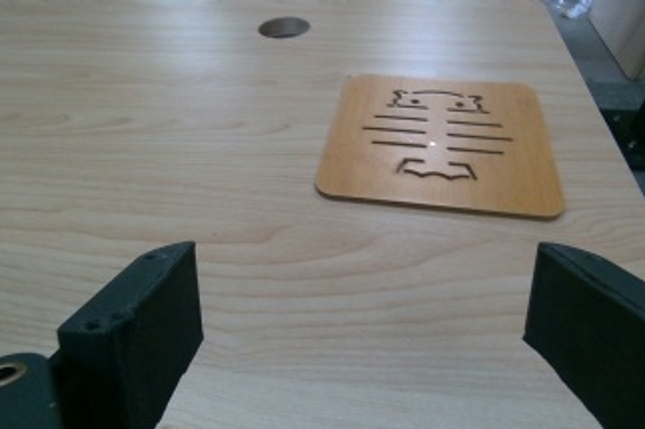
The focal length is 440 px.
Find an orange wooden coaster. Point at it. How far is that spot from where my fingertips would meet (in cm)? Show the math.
Where the fingertips would meet: pixel (362, 264), depth: about 11.2 cm
Orange wooden coaster: pixel (440, 142), depth: about 27.7 cm
Ahead = object depth - fingertip depth = 27.7 - 11.2 = 16.5 cm
Right of the fingertips: about 6.3 cm
Down from the fingertips: about -6.8 cm
Total distance = sqrt(ahead^2 + right^2 + down^2) = sqrt(16.5^2 + 6.3^2 + (-6.8)^2) = 18.9 cm
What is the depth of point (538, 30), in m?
0.389
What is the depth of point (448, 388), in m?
0.175
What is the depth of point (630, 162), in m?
1.231
